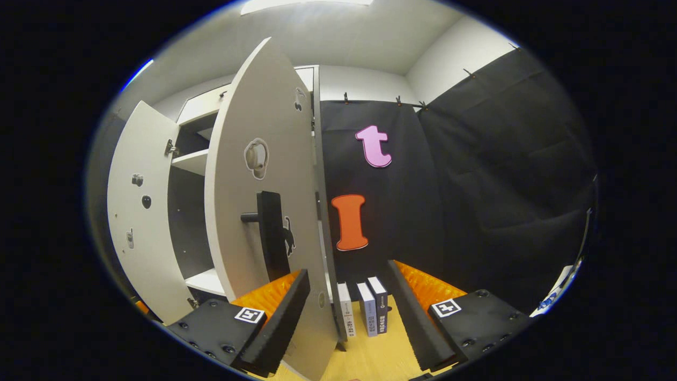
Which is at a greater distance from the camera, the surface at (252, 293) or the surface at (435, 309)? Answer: surface at (252, 293)
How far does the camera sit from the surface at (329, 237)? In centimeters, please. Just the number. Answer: 35.6
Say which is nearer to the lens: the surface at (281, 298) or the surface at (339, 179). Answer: surface at (281, 298)
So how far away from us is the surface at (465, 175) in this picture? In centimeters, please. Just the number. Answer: 76.3
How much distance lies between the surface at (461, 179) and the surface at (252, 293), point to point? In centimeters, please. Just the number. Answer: 103.9
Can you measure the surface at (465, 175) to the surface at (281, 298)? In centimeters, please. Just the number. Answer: 102.0
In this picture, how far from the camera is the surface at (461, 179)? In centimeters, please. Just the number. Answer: 78.9
